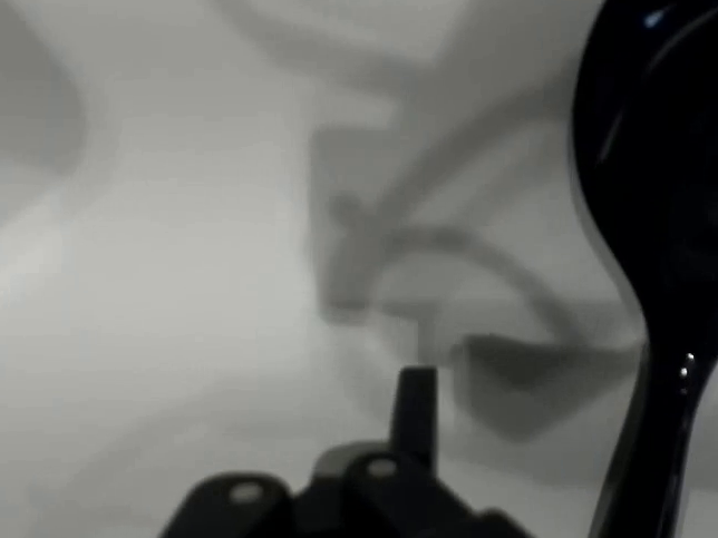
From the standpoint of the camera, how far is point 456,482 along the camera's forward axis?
0.191 m

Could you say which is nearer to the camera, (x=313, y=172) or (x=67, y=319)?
(x=313, y=172)

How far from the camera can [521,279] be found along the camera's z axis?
169 mm

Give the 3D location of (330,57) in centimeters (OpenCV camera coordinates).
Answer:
(-0.5, -4.0, 16.0)

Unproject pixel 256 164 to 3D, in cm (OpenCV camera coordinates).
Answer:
(-2.0, -2.1, 17.2)

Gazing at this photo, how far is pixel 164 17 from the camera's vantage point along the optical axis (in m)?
0.165

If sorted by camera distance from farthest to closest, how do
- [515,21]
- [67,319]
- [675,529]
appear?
[67,319] > [675,529] > [515,21]

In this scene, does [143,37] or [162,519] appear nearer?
[143,37]

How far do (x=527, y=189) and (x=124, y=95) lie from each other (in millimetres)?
83

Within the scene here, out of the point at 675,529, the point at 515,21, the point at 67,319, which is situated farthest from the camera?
the point at 67,319

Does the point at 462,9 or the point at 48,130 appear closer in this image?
the point at 462,9

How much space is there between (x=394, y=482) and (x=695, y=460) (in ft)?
0.310

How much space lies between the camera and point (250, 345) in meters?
0.189

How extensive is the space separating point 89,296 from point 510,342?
0.311 ft

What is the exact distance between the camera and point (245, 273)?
18.2 centimetres

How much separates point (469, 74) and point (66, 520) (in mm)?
156

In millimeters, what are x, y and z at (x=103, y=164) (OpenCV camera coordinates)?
(-52, -21, 179)

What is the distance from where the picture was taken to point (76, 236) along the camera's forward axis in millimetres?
187

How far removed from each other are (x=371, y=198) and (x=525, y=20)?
46 mm

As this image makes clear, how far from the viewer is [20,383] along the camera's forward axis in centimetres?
20.6

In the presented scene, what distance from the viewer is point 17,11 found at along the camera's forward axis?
0.171 meters

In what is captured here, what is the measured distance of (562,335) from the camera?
171mm
